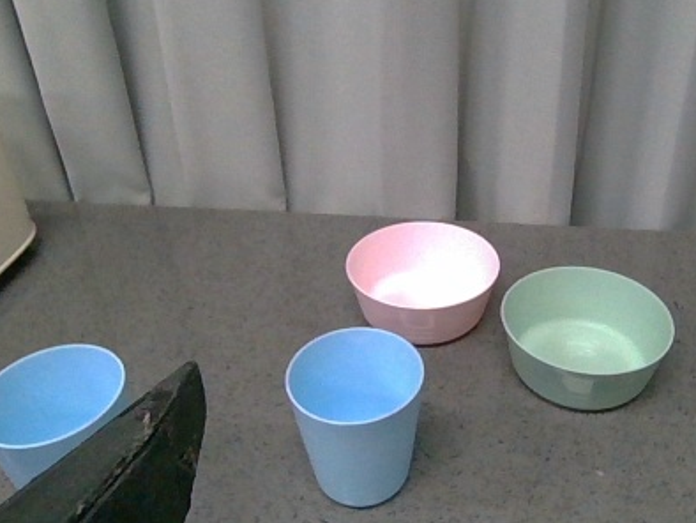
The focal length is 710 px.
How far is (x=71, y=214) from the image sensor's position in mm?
743

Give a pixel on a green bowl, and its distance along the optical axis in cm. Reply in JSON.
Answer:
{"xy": [587, 334], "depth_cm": 52.4}

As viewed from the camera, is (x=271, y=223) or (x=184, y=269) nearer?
(x=184, y=269)

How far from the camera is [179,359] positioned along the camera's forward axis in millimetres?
543

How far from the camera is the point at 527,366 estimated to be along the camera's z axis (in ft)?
1.522

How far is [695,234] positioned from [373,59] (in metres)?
0.349

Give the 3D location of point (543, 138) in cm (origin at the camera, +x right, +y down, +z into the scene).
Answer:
(18.0, -11.3, 63.1)

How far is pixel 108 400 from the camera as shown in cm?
42.3

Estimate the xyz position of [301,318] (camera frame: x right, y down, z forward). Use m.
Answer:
(-0.036, 0.045, 0.573)

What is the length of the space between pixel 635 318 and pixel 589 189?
21.6 cm

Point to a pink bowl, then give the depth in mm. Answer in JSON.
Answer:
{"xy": [423, 280], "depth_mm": 598}

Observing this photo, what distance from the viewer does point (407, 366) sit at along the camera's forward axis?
0.413 metres

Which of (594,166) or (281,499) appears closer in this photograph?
(281,499)

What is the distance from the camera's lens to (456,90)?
0.630 metres

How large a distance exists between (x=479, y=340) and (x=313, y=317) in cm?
13.4

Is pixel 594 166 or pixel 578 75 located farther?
pixel 594 166

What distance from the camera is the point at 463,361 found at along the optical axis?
51.6cm

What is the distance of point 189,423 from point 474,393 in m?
0.413

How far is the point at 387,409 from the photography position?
17.33 inches

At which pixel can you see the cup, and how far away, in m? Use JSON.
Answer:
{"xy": [46, 409], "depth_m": 0.424}
